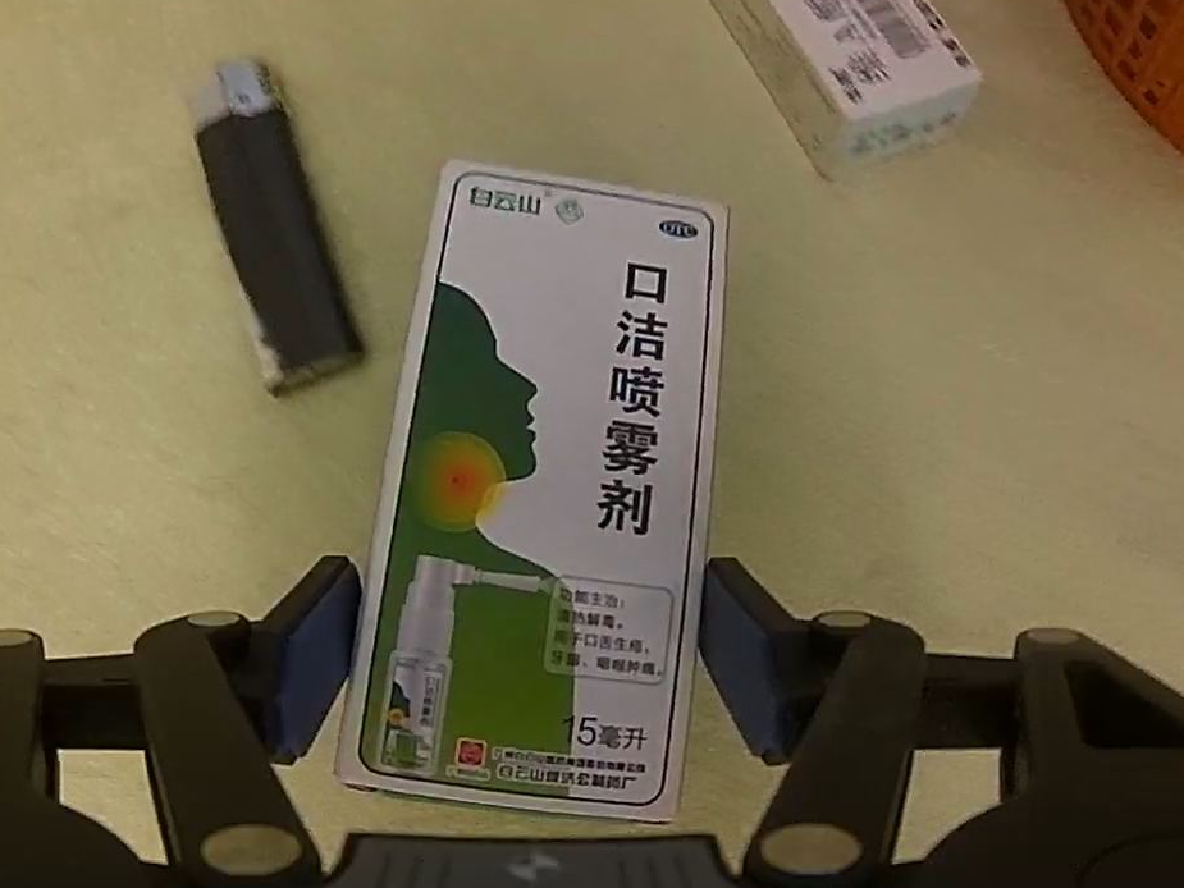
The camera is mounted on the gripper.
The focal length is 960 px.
If the robot picked up the black lighter, which horizontal direction would it need to carry it to reach the spray box located at column 545, row 483?
Answer: Right
width of the black lighter more than 40 mm? Write 1 for yes and 0 for no.
Answer: 0
Moving the spray box located at column 545, row 483 toward the black lighter: up or down, as seen in the picture?
Answer: Up
